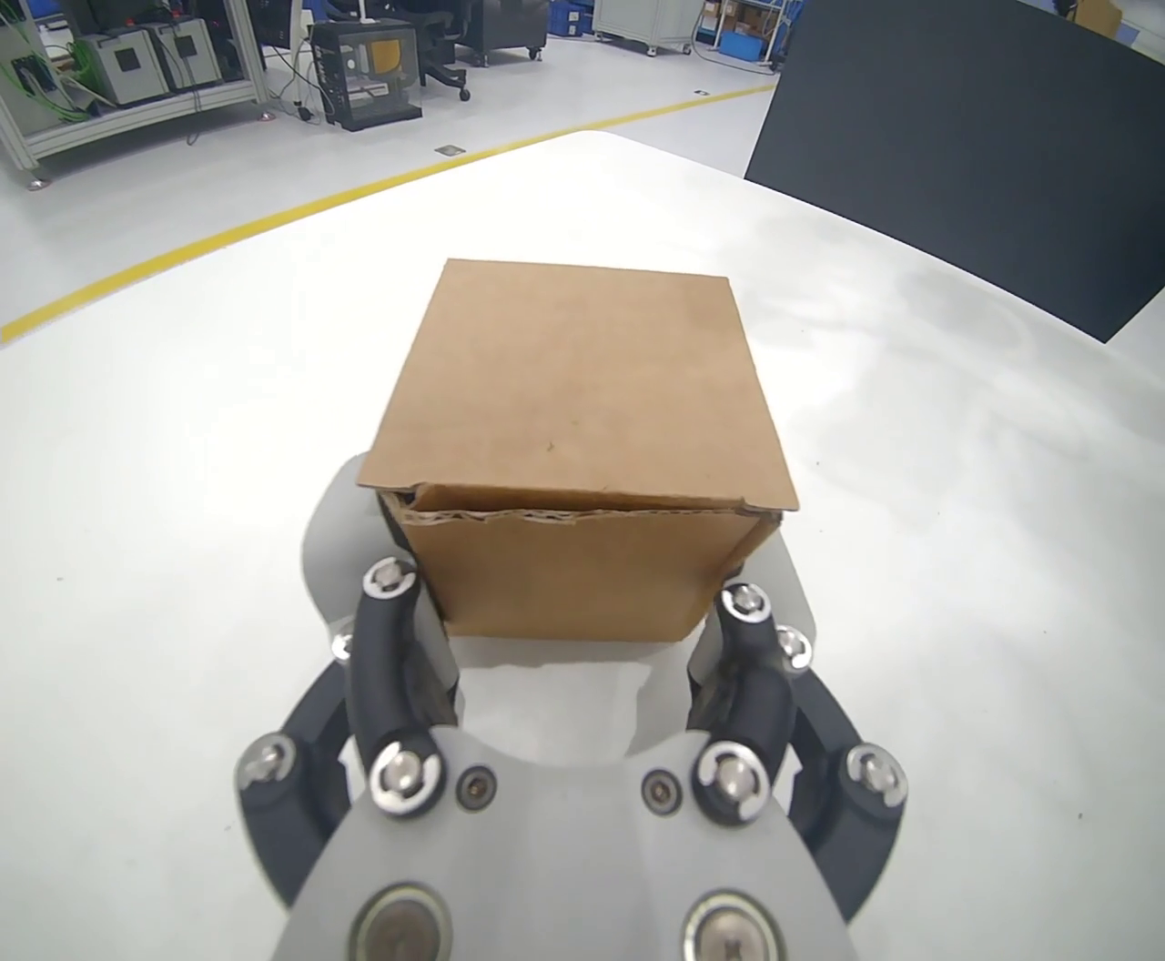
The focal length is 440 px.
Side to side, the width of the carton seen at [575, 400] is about 8.4 cm.
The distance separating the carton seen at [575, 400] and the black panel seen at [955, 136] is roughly 100.4 cm.
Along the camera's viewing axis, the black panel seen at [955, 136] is 64.0 cm out.
